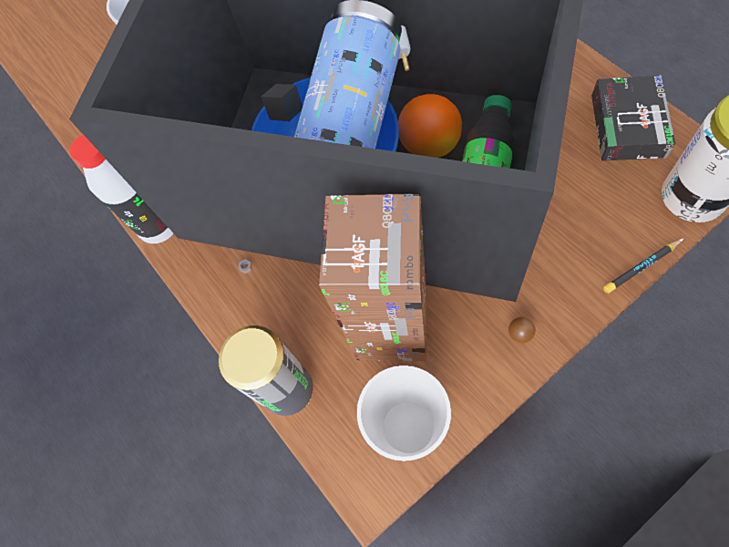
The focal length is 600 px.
The camera depth at the pencil seen at x=641, y=266 is 602 mm.
As the crow flies, the bottle seen at x=118, y=193 to the pencil seen at x=641, y=266 is 523 mm.
The extra depth of the bottle seen at x=118, y=193 over the box seen at x=376, y=273 is 175 mm.
The estimated depth of the spot at x=235, y=401 from the camera is 1346 mm.
Out of the spot at x=579, y=483 and the cube seen at x=282, y=102, closest to the camera is the cube seen at x=282, y=102.
A straight line from the box seen at x=376, y=273 to the cube seen at x=282, y=102 would be 227 mm long.
